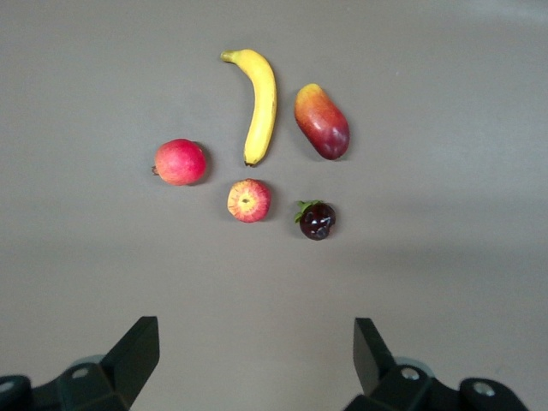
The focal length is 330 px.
Q: How far do the arm's fingertips sit from the dark purple round fruit located at x=314, y=218? In meters, please. Digits only.
A: 0.361
Q: My fingers need to get to the larger all-red round fruit located at x=180, y=158. Left or right, up or down, forward or back, by how much each? In meters, please.
A: left: 0.139, up: 0.109, forward: 0.356
